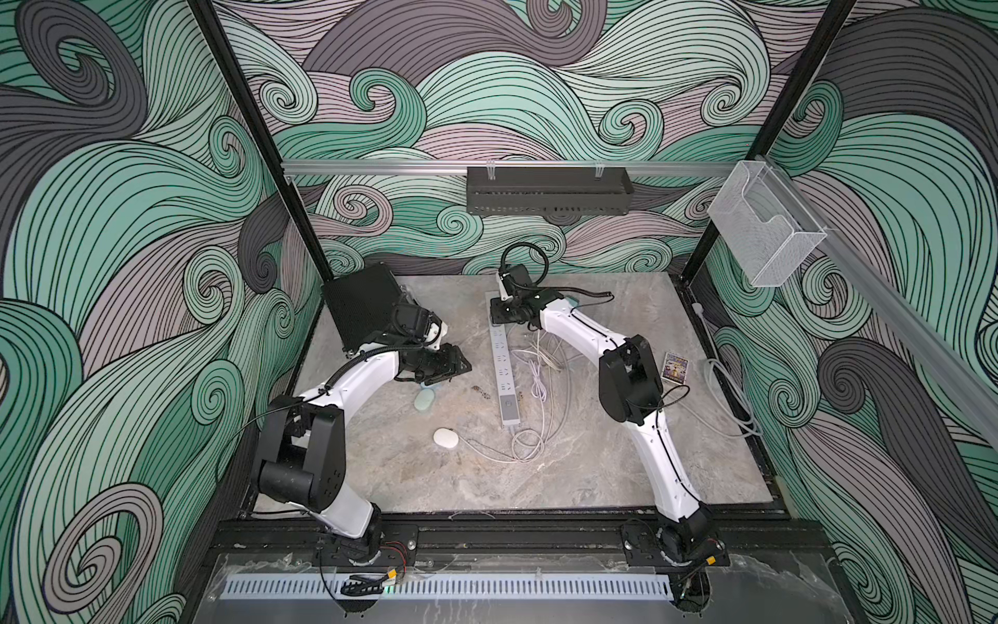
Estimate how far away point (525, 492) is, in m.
0.818
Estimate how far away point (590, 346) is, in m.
0.656
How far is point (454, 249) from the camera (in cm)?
118.7
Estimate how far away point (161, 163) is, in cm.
64.4
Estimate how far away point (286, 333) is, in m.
1.040
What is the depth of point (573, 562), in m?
0.736
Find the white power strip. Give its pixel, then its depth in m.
(509, 396), 0.934 m
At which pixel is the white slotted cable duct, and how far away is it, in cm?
(236, 588), 70.7 cm
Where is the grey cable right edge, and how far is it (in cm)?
(731, 407), 96.2 cm
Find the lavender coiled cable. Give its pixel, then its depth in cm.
(538, 389), 95.2 cm
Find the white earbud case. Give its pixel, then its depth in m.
(446, 437), 0.876 m
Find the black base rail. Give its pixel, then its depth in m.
(703, 544), 0.685 m
